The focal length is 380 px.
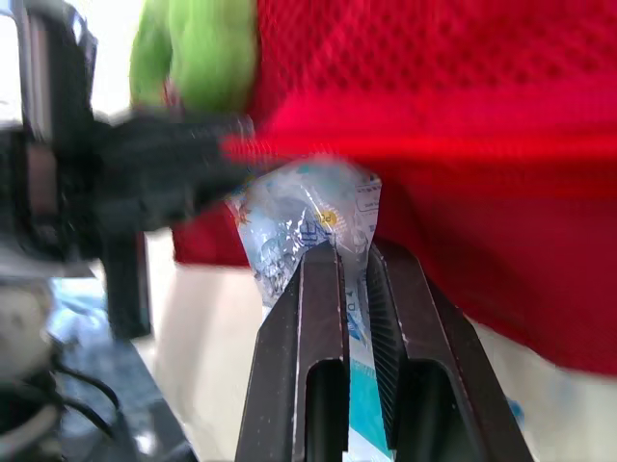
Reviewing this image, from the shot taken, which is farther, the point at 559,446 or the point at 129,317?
the point at 129,317

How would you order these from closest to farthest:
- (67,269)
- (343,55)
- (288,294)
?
(288,294) → (343,55) → (67,269)

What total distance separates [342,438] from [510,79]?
7.4cm

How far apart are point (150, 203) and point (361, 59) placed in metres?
0.072

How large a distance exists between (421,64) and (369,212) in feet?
0.118

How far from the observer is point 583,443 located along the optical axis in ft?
0.312

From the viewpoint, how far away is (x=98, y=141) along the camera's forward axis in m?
0.119

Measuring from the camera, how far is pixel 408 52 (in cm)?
8.7

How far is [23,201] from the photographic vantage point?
0.114 meters

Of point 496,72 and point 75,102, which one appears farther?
point 75,102

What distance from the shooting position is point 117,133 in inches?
4.50

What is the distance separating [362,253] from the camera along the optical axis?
0.285ft

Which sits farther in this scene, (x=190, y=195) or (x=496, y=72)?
(x=190, y=195)

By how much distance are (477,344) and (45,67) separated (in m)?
0.139

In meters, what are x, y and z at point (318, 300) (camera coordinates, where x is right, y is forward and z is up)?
(0.001, 0.067, -0.013)

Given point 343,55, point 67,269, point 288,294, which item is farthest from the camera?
point 67,269

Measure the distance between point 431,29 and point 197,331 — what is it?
24.9 centimetres

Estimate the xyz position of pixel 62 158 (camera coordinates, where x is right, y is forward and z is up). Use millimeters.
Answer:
(-77, 115, 21)

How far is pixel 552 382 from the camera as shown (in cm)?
9.8

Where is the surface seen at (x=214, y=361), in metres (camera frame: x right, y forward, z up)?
(-0.064, 0.251, -0.090)

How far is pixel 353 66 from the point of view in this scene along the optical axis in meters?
0.097

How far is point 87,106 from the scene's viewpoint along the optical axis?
123 millimetres
